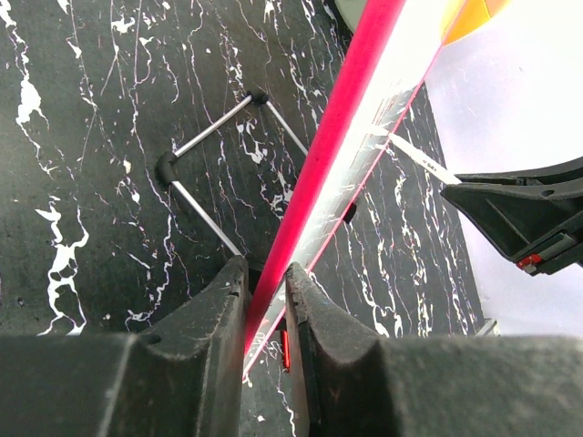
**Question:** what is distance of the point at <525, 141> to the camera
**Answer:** About 71.6 centimeters

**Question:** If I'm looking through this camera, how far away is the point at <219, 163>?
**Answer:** About 33.1 centimeters

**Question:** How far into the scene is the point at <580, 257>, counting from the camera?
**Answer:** About 29.5 centimeters

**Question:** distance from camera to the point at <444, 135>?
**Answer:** About 80.1 centimeters

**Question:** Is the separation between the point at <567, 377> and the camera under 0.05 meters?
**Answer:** Yes

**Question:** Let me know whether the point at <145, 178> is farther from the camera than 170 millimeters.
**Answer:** Yes

